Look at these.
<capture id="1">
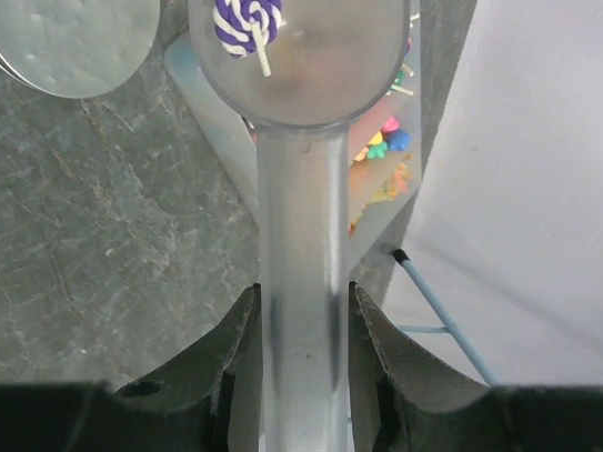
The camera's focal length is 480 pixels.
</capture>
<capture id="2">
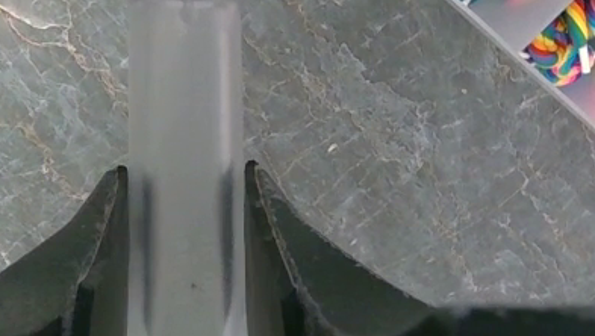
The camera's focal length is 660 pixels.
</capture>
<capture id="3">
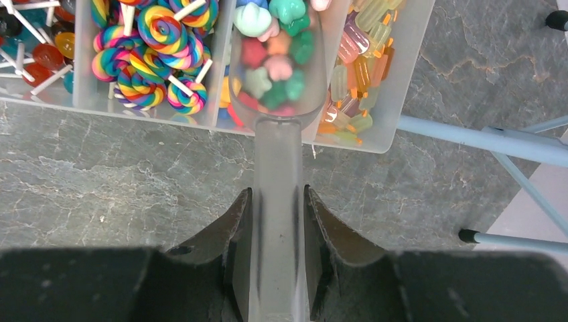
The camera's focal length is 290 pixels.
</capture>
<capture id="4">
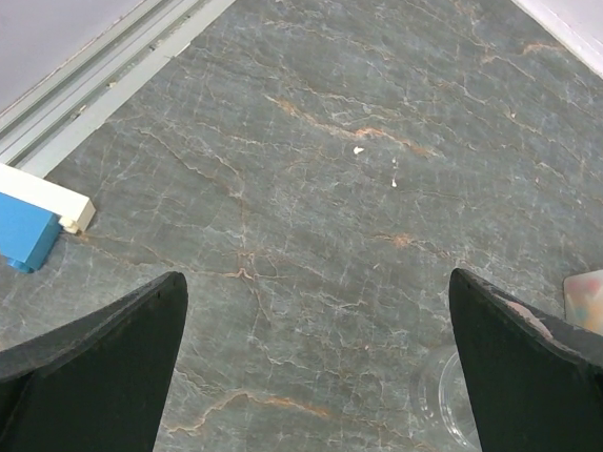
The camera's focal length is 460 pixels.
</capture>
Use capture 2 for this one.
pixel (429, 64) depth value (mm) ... 339
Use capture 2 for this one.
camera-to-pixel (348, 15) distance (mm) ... 309
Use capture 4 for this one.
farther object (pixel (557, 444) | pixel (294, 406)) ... pixel (294, 406)
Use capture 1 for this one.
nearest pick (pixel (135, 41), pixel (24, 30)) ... pixel (24, 30)
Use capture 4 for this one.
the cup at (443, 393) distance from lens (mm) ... 395
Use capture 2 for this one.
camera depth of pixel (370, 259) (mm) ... 414
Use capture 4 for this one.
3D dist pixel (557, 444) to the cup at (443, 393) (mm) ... 343
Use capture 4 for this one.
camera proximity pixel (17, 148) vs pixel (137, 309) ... pixel (137, 309)
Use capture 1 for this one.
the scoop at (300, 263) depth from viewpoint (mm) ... 132
